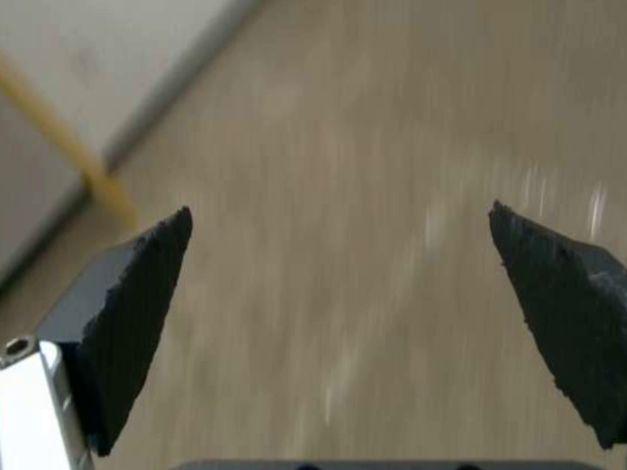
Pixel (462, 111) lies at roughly 0.814m from the camera.
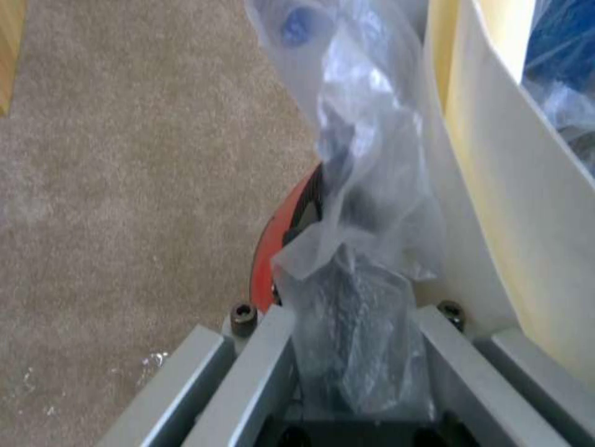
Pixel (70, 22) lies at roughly 0.520m from the camera.
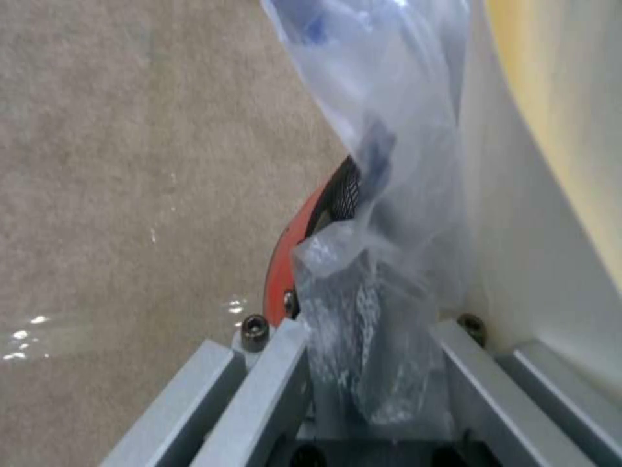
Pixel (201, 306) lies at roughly 0.451m from the camera.
